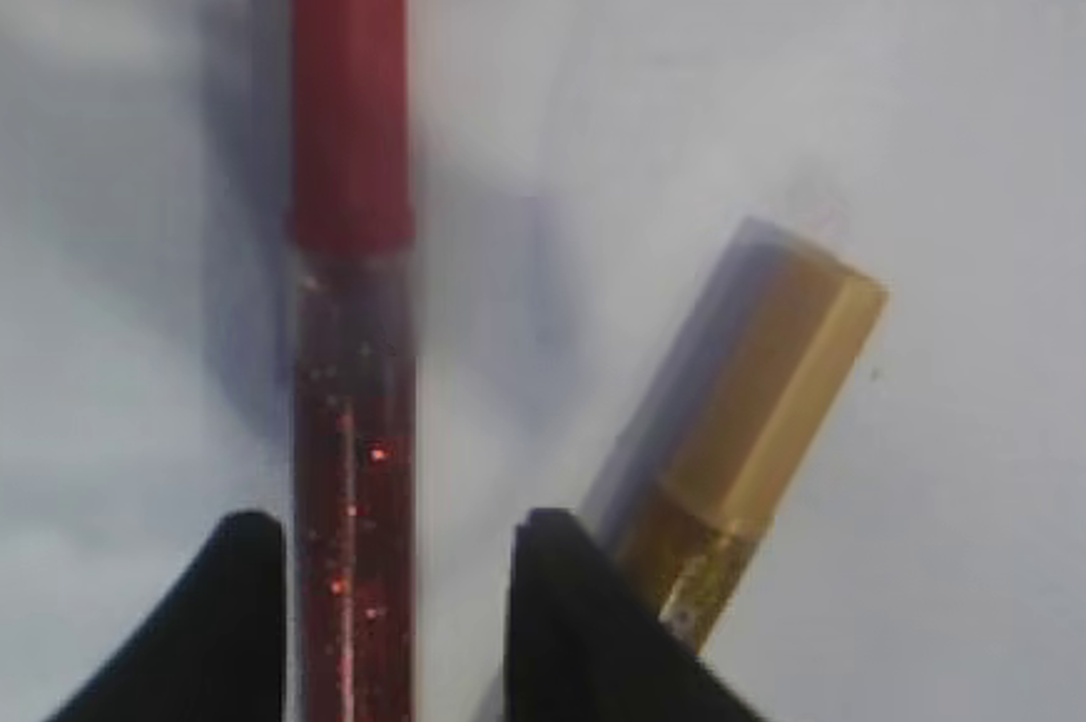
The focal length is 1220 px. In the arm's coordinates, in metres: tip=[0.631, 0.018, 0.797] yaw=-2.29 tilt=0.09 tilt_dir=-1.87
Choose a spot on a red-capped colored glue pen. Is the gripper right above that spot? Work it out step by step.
Red-capped colored glue pen: at (352, 222)
Going straight down, the gripper lands at: (387, 534)
Gap right in the picture ≈ -0.004 m
Gap up in the picture ≈ 0.036 m
Picture right, in the arm's axes = (cos(yaw), sin(yaw)) = (cos(-2.29), sin(-2.29)) = (-0.659, -0.752)
Picture up, in the arm's axes = (-sin(yaw), cos(yaw)) = (0.752, -0.659)
Move = gap right × picture right + gap up × picture up = -0.004 × (-0.659, -0.752) + 0.036 × (0.752, -0.659) = (0.030, -0.021) m
New position = tip + move = (0.631, 0.018) + (0.030, -0.021) = (0.661, -0.003) m
Length of the move = √(0.030² + (-0.021)²) = 0.037 m
Lined up (within 0.02 m)? 0.037 ≥ 0.02, so no
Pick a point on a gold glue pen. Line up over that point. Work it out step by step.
Gold glue pen: at (701, 521)
Going straight down, the gripper lands at: (387, 534)
Gap right in the picture ≈ 0.036 m
Gap up in the picture ≈ 0.000 m
Picture right, in the arm's axes = (cos(yaw), sin(yaw)) = (cos(-2.29), sin(-2.29)) = (-0.659, -0.752)
Picture up, in the arm's axes = (-sin(yaw), cos(yaw)) = (0.752, -0.659)
Move = gap right × picture right + gap up × picture up = 0.036 × (-0.659, -0.752) + 0.000 × (0.752, -0.659) = (-0.024, -0.027) m
New position = tip + move = (0.631, 0.018) + (-0.024, -0.027) = (0.607, -0.009) m
Length of the move = √((-0.024)² + (-0.027)²) = 0.036 m
Lined up already (within 0.02 m)? 0.036 ≥ 0.02, so no
